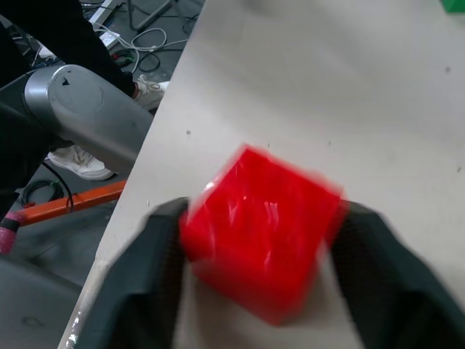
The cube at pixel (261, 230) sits 7.3 cm from the camera.
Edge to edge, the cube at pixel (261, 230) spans 3.3 cm.
